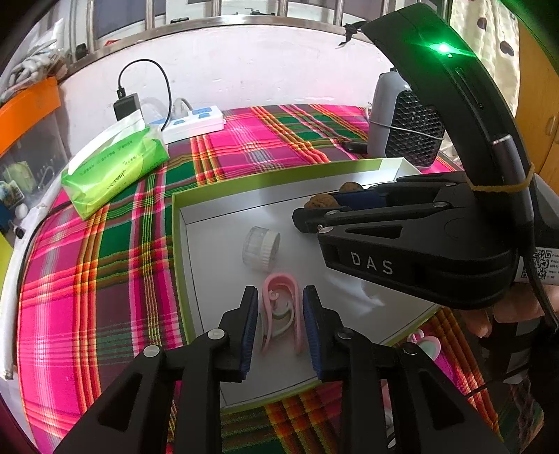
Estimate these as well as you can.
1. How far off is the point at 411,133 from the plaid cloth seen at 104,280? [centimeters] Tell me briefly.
roughly 35.5 cm
